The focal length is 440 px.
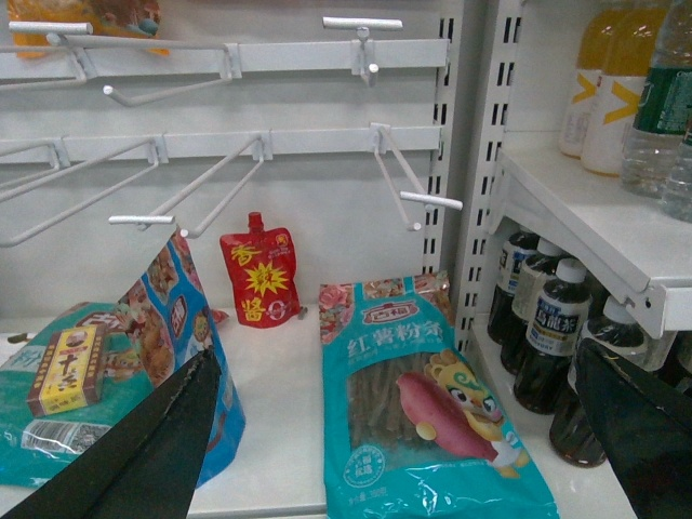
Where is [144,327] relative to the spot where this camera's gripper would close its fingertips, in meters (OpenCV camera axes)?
(-0.169, 0.020, 0.231)

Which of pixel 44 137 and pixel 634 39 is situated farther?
pixel 44 137

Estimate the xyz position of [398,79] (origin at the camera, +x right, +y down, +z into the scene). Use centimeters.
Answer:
(5.5, -24.1, 54.4)

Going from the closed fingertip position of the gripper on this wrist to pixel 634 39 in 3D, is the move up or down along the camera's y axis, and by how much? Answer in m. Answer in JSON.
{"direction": "up", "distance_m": 0.249}

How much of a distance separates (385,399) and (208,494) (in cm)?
19.8

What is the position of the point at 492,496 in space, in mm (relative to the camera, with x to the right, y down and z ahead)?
(120, 197, 376)

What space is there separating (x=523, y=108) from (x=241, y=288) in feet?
1.494

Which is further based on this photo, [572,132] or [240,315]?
[240,315]

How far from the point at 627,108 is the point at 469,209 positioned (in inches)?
9.60

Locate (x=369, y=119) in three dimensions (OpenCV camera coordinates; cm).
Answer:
(1.9, -19.7, 56.4)

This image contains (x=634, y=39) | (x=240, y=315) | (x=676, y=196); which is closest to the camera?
(x=676, y=196)

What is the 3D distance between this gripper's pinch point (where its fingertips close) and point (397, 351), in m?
0.438

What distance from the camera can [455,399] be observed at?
0.464m

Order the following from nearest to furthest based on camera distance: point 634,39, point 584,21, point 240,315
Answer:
point 634,39, point 584,21, point 240,315

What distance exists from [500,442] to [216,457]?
28.0cm

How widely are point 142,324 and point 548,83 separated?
0.546 m

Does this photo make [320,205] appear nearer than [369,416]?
No

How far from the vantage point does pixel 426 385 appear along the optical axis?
1.557 ft

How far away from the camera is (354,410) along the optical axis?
1.562 ft

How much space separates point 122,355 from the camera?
51.5 cm

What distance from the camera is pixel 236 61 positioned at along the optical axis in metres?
0.487

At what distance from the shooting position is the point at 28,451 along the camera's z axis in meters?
0.409

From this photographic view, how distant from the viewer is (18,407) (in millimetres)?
436

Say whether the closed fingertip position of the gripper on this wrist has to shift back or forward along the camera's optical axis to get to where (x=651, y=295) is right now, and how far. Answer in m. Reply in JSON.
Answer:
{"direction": "forward", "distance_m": 0.192}

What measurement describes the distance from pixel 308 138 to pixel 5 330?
555mm

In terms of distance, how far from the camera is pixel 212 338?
45.4cm

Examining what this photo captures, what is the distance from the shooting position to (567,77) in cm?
54.9
